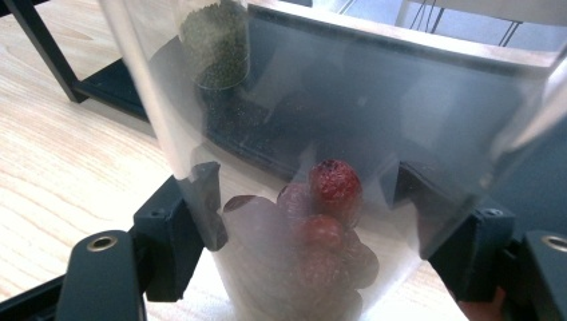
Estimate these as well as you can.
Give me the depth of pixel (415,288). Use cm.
Approx. 14.2 cm
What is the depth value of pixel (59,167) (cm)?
Approx. 18.6 cm
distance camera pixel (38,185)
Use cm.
Approx. 17.6 cm
